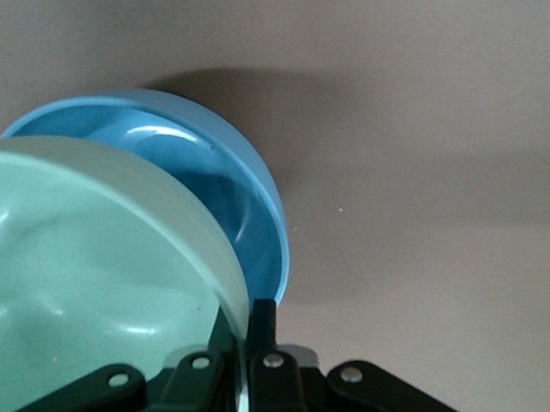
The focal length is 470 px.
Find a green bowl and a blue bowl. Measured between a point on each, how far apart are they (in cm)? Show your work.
Green bowl: at (47, 274), depth ≈ 18.8 cm
Blue bowl: at (216, 176), depth ≈ 22.6 cm
Difference in the image plane ≈ 7.4 cm
Depth difference = 22.6 - 18.8 = 3.8 cm
Distance = sqrt(difference in the image plane^2 + depth difference^2) = sqrt(7.4^2 + 3.8^2) = 8.3 cm
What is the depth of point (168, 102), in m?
0.194
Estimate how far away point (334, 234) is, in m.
0.243
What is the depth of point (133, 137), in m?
0.222
